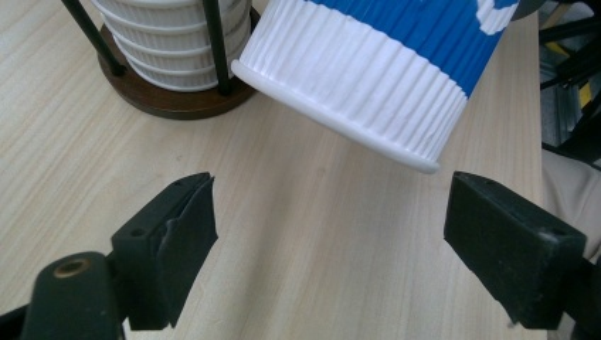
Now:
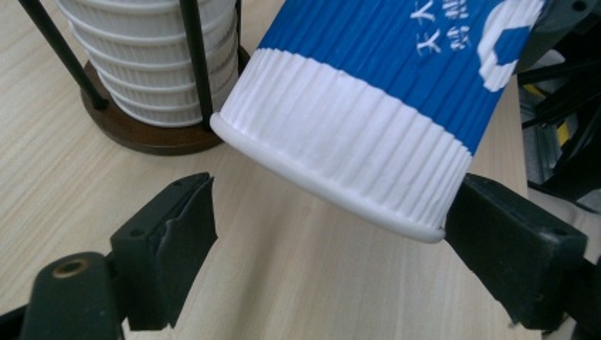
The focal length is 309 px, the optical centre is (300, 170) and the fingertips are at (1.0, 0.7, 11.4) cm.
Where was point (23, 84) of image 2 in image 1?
[42, 52]
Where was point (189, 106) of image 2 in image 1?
[204, 70]
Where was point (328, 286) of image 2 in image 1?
[342, 241]
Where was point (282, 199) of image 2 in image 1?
[298, 159]
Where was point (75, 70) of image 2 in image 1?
[93, 35]
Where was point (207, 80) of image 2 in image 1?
[222, 41]
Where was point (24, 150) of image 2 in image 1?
[52, 117]
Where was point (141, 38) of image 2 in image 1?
[156, 1]
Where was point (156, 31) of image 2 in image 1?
out of view
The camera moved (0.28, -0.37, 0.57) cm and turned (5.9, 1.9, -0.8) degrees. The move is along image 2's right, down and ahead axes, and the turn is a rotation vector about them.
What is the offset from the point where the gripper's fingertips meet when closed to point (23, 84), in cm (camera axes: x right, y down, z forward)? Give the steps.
Same point in image 1: (42, 52)
Lens distortion: small
Corrected for the turn = (42, 52) rotated by (-5.9, -1.9, 0.8) degrees = (35, 81)
Parallax in x = 35 − 23 = 12 px
Pixels from centre = 35 − 300 = -265 px
Depth = (focal length × move right − pixels from centre × move ahead) ÷ parallax = (309 × 0.28 − (-265) × 0.57) ÷ 12 = (86.52 − (-151.05)) ÷ 12 = 237.57 ÷ 12 = 19.8 cm
Right of the camera ≈ -18.0 cm
Down from the camera ≈ -5.6 cm
From the fingertips = (right, down, depth) − fingertips = (-18.0, -5.6, 19.8) − (1.0, 0.7, 11.4) = (-19.0, -6.3, 8.4) cm
Is that point where the fingertips would close? no
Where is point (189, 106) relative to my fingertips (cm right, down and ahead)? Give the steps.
Same point in image 1: (204, 70)
Lens distortion: small
Corrected for the turn = (204, 70) rotated by (-5.9, -1.9, 0.8) degrees = (197, 102)
Parallax in x = 197 − 189 = 8 px, too small to triangulate
Depth by eye ≈ 16.9 cm
Right of the camera = (x − centre x) × depth ÷ focal length = (189 − 300) × 16.9 ÷ 309 = -6.1 cm
Down from the camera = (y − centre y) × depth ÷ focal length = (106 − 170) × 16.9 ÷ 309 = -3.5 cm
From the fingertips = (right, down, depth) − fingertips = (-6.1, -3.5, 16.9) − (1.0, 0.7, 11.4) = (-7.1, -4.2, 5.5) cm
Is that point where the fingertips would close? no
